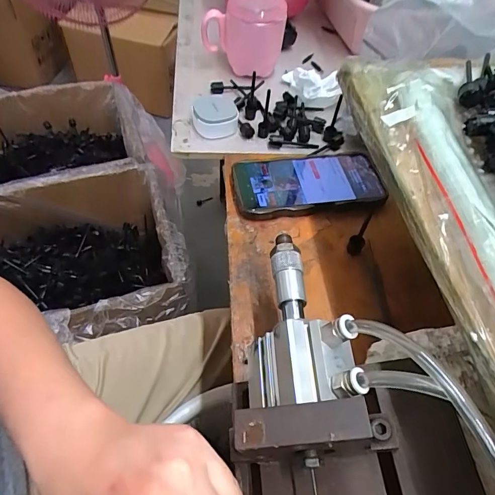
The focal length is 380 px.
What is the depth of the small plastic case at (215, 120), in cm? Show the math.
Edge pixels: (192, 117), (238, 117)
Real size across the line of sight ~ 5.9 cm
Apparent size = 238 - 192 = 46 px
Distance from the camera = focal length * real size / apparent size = 380 * 5.9 / 46 = 48.7 cm
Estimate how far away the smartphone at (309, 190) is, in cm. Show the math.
Edge pixels: (234, 195), (382, 182)
Real size across the line of sight ~ 16.6 cm
Apparent size = sqrt((382 - 234)**2 + (195 - 182)**2) = 149 px
Distance from the camera = focal length * real size / apparent size = 380 * 16.6 / 149 = 42.3 cm
